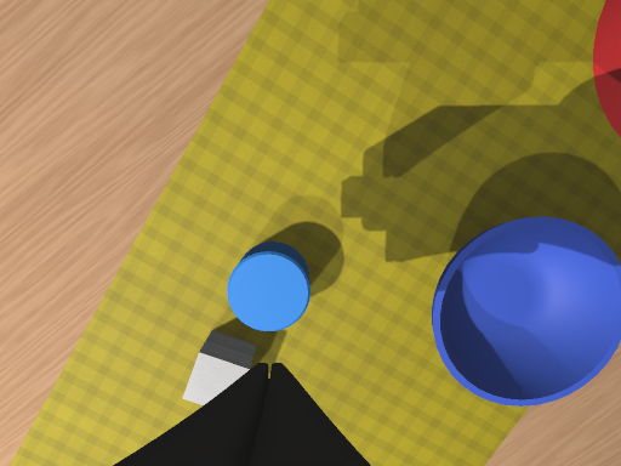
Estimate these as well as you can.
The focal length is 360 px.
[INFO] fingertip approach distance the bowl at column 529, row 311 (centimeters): 7
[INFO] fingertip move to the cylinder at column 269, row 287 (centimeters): left by 0 / up by 1 / forward by 5
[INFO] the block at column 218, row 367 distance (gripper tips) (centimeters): 6
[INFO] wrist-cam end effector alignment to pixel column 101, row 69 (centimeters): left by 8 / up by 10
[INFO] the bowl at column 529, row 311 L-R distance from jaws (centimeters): right by 12
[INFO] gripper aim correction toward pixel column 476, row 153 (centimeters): right by 9 / up by 7
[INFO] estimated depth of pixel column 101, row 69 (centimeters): 16
